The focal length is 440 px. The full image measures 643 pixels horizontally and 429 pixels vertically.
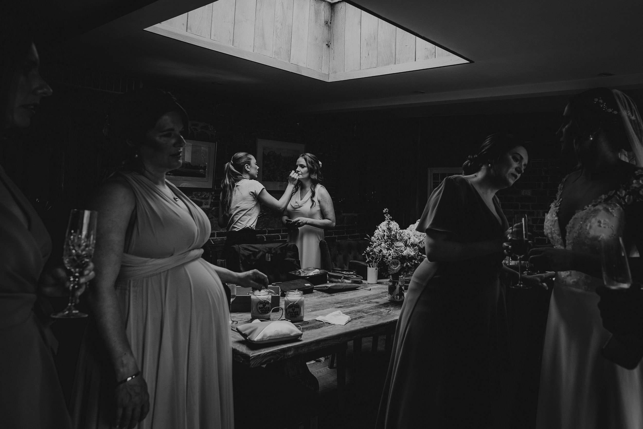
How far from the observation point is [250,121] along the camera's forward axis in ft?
21.3

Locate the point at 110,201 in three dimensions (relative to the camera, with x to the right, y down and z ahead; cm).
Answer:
(-70, -4, 147)

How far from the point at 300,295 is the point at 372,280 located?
4.54 ft

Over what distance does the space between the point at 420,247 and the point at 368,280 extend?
77 centimetres

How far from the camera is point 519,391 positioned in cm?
256

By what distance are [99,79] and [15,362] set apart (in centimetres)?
387

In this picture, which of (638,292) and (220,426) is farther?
(220,426)

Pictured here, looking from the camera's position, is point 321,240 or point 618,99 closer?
point 618,99

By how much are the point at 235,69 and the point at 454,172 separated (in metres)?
4.68

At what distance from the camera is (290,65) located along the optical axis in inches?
191

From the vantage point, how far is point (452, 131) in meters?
7.90

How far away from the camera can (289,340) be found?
214cm

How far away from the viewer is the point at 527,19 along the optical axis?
3.31m

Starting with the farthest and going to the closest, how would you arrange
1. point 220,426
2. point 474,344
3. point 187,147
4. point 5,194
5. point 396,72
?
point 187,147, point 396,72, point 474,344, point 220,426, point 5,194

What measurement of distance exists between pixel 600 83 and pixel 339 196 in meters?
4.22

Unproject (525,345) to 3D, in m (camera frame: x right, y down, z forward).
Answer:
(1.37, 0.88, 2.99)

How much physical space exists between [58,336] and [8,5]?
2293 mm

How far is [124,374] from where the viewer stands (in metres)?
1.40

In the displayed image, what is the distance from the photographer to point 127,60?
456cm

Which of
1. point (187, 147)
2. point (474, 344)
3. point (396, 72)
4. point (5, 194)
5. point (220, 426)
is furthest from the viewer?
point (187, 147)

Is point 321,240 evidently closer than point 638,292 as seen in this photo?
No

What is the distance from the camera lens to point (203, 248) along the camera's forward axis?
1.87 m

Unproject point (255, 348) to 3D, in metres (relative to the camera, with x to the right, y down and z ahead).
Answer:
(-0.31, 0.62, 2.05)
